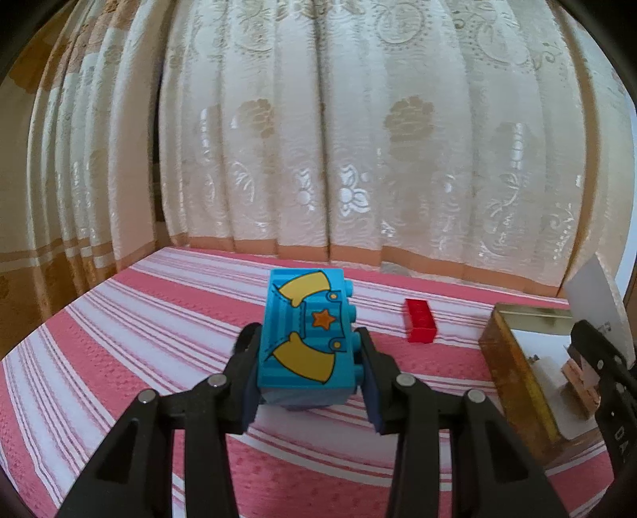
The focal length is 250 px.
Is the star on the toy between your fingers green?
No, the star is orange.
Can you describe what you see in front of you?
My black gripper is around a blue toy block on a pink and white striped cloth, with a small red block and an open gold-coloured box nearby and pale curtains behind.
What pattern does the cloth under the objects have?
It has pink and white stripes.
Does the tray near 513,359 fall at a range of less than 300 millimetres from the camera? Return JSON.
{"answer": true}
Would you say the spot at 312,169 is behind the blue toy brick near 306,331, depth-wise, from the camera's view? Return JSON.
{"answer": true}
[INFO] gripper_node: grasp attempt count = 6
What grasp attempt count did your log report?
The log reported a grasp attempt count of 6.
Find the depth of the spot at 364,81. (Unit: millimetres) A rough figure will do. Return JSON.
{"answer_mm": 271}
